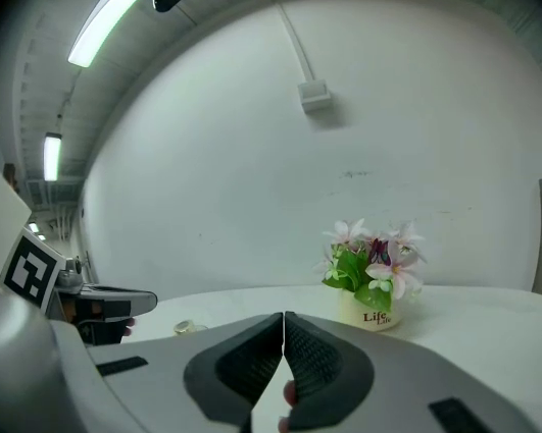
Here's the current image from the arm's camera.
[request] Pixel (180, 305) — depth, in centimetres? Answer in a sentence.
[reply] The estimated depth of pixel (180, 305) from the camera is 42.6 cm.
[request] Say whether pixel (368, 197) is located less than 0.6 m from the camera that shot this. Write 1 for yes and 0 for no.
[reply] 1
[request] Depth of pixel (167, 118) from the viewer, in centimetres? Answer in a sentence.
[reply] The estimated depth of pixel (167, 118) from the camera is 67.9 cm.
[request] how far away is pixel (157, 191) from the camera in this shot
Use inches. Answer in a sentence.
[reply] The depth of pixel (157, 191) is 27.5 in.
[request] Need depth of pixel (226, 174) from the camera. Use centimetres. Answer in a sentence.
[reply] In this image, the depth of pixel (226, 174) is roughly 53.3 cm.
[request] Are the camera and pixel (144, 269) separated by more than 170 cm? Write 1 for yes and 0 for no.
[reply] 0
